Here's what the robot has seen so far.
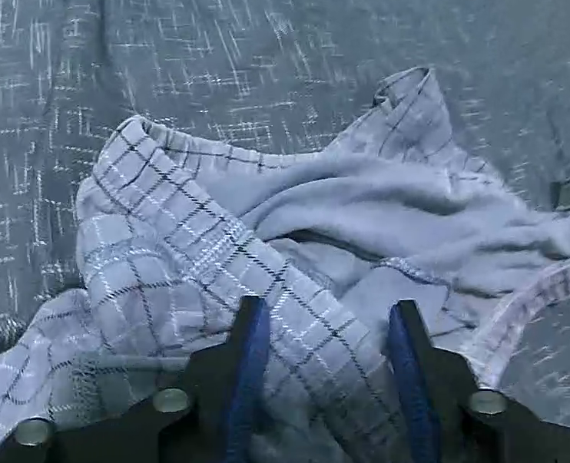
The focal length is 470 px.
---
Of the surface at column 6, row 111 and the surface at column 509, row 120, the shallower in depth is the surface at column 6, row 111.
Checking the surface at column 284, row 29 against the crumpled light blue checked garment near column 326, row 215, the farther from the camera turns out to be the surface at column 284, row 29.
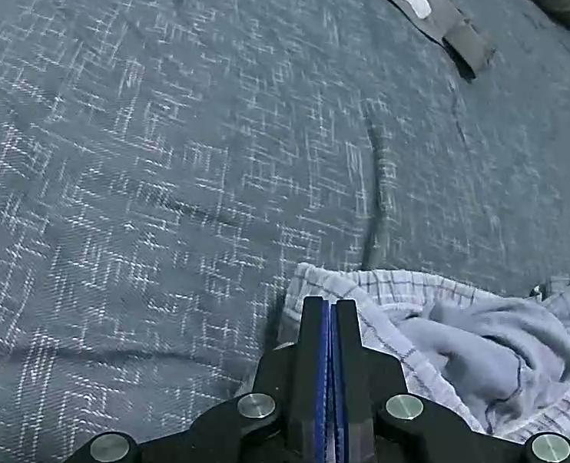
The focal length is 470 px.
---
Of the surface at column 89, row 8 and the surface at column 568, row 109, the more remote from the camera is the surface at column 568, row 109.
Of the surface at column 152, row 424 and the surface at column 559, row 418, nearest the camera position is the surface at column 152, row 424.
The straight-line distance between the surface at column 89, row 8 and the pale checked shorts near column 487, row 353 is 27.5cm.
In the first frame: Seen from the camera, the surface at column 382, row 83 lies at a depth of 22.6cm.
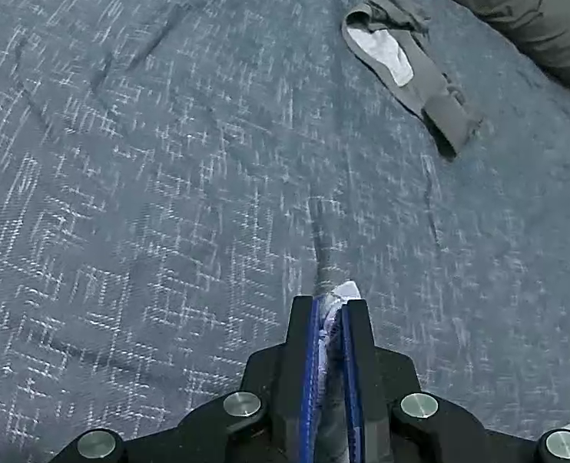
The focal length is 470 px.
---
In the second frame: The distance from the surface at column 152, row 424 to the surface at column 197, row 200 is 10.2cm.
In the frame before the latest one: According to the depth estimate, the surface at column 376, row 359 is 9.6cm from the camera.
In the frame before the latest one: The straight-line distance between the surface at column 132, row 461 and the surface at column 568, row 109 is 71.0cm.
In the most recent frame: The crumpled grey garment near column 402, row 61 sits 46.4cm from the camera.
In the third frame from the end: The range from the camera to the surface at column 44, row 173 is 16.6cm.
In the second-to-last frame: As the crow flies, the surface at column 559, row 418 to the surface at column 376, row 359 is 19.8cm.
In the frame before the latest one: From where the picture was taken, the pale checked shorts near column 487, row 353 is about 20.0cm away.
